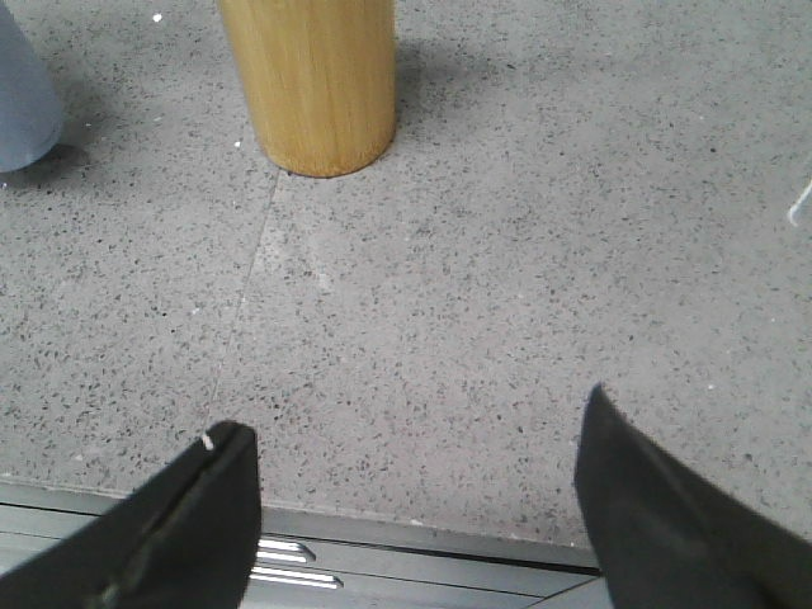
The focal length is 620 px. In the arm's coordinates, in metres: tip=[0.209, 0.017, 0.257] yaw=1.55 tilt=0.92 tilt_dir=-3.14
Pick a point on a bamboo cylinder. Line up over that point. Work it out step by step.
Bamboo cylinder: pixel (314, 57)
Going straight down, the gripper lands at: (430, 577)
Error right in the picture ≈ -0.044 m
Error up in the picture ≈ 0.198 m
Picture right, in the arm's axes = (cos(yaw), sin(yaw)) = (cos(1.55), sin(1.55)) = (0.021, 1.000)
Picture up, in the arm's axes = (-sin(yaw), cos(yaw)) = (-1.000, 0.021)
Move = error right * picture right + error up * picture up = -0.044 * (0.021, 1.000) + 0.198 * (-1.000, 0.021) = (-0.199, -0.040) m
Target = tip + move = (0.209, 0.017) + (-0.199, -0.040) = (0.010, -0.023) m
Distance to move = sqrt((-0.199)^2 + (-0.040)^2) = 0.203 m
Lined up before moving (within 0.02 m)? 0.203 >= 0.02, so no
